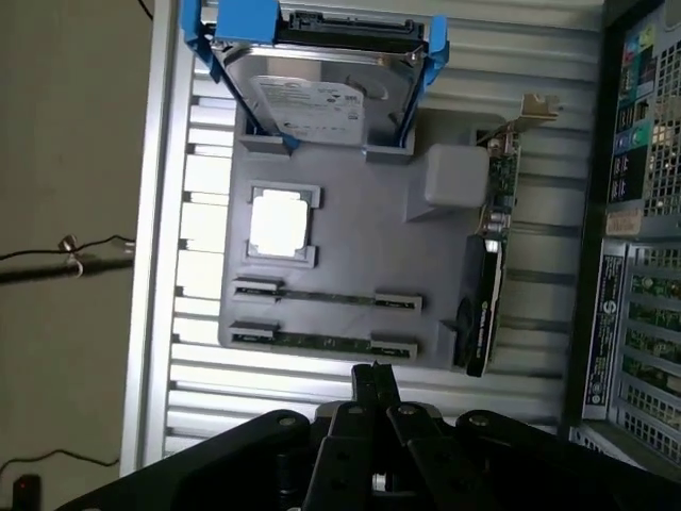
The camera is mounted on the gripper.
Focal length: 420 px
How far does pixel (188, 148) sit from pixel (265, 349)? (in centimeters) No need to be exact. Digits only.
18
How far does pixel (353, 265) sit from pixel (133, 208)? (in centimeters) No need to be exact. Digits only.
105
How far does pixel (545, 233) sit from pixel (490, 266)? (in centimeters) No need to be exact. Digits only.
11
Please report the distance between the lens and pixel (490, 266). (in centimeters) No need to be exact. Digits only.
26
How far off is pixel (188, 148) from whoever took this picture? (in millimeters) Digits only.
347
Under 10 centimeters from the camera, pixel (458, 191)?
No.
